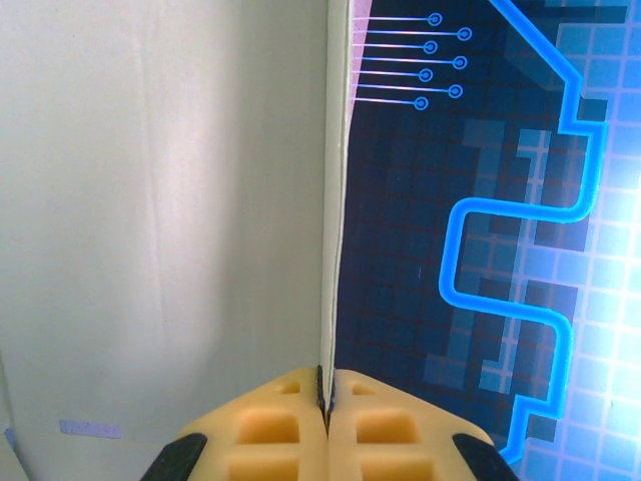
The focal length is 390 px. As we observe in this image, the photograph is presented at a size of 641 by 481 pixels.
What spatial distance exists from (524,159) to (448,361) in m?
0.254

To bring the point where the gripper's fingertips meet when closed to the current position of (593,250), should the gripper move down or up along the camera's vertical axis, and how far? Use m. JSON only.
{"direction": "up", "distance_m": 0.029}

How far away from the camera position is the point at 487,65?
1.554 ft

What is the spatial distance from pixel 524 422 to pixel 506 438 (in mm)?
28

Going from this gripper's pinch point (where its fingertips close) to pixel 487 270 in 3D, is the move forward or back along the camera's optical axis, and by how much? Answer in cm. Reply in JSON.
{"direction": "forward", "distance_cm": 36.7}

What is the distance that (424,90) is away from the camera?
49.0cm

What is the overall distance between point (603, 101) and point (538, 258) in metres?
0.192

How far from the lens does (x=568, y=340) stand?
43.5cm

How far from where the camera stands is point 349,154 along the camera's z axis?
0.508 meters

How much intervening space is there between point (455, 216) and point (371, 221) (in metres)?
0.102

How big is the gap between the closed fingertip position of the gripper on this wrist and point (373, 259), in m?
0.405

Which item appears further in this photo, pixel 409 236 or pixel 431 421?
pixel 409 236

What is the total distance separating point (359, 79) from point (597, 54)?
0.276 m

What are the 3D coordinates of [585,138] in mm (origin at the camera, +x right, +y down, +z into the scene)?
(301, -121, 443)

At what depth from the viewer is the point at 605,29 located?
1.460 feet

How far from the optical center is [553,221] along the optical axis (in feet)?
1.463

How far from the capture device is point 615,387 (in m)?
0.421

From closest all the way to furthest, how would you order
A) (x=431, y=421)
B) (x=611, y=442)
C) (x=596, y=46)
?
(x=431, y=421)
(x=611, y=442)
(x=596, y=46)

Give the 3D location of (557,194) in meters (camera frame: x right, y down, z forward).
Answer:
(0.270, -0.057, 0.446)

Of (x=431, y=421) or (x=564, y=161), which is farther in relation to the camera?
(x=564, y=161)

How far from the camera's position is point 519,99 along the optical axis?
46.2 cm

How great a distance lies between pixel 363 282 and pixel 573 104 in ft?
1.051

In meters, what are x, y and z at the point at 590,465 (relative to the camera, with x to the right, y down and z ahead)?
(0.292, 0.240, 0.422)

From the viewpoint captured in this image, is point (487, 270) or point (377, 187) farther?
point (377, 187)

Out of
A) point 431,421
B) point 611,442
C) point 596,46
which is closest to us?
point 431,421

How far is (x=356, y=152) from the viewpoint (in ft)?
1.660

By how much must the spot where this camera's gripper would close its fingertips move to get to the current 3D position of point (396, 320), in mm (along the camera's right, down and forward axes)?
(90, 58, 389)
